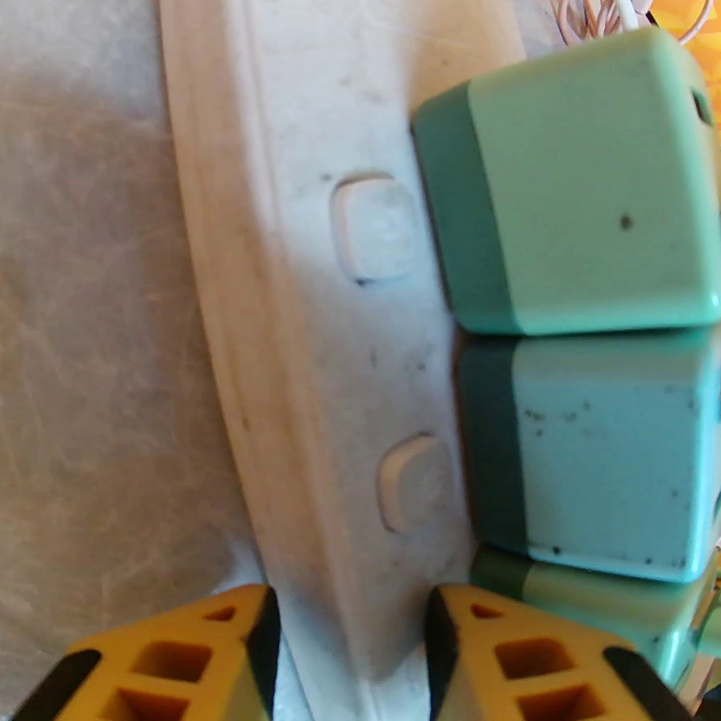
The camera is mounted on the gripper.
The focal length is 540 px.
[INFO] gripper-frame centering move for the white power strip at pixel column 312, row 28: right: 0.002 m and up: 0.090 m
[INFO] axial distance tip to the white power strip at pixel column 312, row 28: 0.024 m
